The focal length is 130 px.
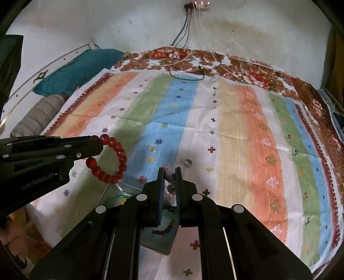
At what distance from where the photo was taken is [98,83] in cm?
64.1

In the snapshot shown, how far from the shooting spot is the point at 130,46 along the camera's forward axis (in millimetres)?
832

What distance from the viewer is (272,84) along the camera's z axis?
572 mm

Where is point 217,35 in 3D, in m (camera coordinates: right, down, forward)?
(0.305, -0.699, 0.633)

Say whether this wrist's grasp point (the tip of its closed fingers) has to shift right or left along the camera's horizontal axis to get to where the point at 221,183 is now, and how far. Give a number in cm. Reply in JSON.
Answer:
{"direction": "right", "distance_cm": 10.7}

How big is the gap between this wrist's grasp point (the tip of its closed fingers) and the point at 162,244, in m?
0.166

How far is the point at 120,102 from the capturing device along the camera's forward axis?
1.583 ft

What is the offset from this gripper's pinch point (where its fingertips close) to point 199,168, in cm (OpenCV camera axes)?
(6.3, 2.6, 16.6)

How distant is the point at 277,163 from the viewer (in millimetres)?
288

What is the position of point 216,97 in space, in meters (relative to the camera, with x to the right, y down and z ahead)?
(0.178, -0.170, 0.483)

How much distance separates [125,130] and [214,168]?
27.2 cm

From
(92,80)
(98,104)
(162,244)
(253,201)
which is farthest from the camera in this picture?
(92,80)

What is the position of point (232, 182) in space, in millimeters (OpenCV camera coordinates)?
(138, 94, 266)

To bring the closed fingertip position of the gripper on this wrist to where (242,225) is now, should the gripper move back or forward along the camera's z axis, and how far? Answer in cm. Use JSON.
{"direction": "back", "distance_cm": 7.8}

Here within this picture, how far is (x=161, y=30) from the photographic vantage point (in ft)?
2.302

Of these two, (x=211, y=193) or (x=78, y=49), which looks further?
(x=78, y=49)

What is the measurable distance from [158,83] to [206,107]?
0.264 m

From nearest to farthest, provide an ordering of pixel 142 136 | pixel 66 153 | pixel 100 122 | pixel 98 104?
pixel 66 153
pixel 142 136
pixel 100 122
pixel 98 104

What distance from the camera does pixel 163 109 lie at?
0.443 meters

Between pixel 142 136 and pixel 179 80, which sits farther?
pixel 179 80

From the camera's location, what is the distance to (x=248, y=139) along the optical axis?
345 millimetres

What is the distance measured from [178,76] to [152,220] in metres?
0.664

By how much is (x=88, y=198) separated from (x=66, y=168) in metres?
0.240

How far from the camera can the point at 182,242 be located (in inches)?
7.40

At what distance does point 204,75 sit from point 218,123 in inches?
15.25

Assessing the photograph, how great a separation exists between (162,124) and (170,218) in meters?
0.262

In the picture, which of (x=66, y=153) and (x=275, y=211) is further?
(x=275, y=211)
